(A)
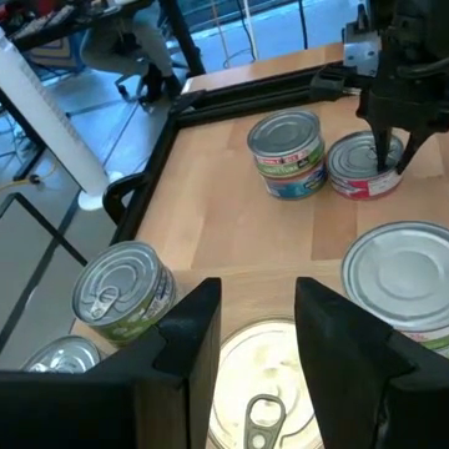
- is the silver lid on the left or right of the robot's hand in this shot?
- right
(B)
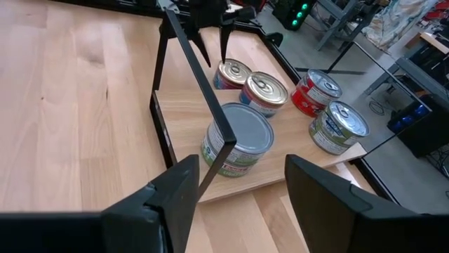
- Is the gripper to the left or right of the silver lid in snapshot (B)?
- left
